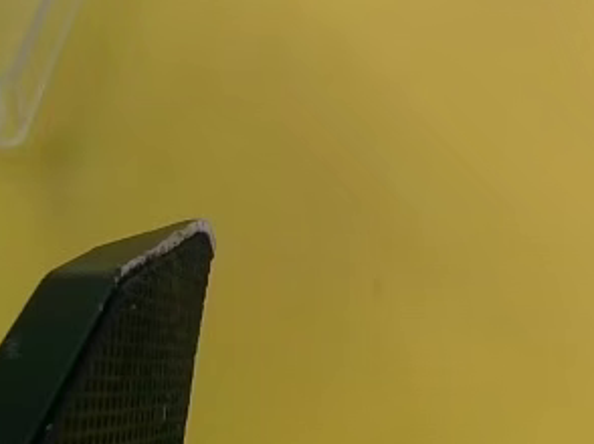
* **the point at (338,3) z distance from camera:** 21.0 centimetres.
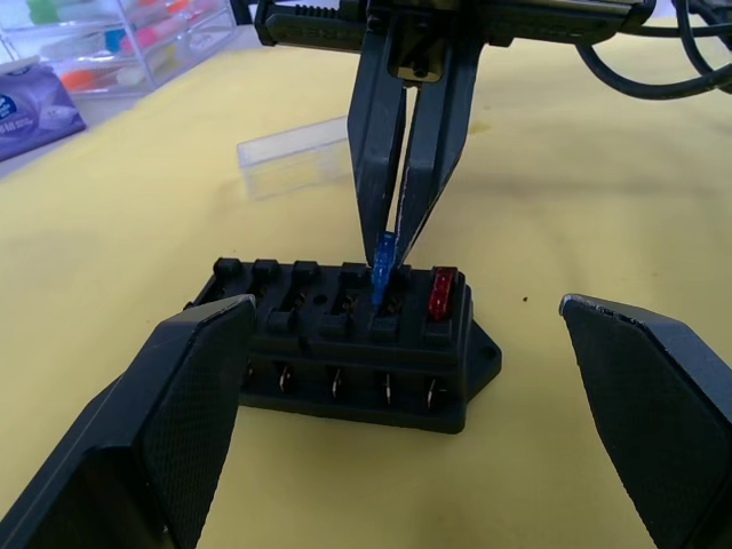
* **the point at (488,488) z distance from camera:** 11.8 centimetres.
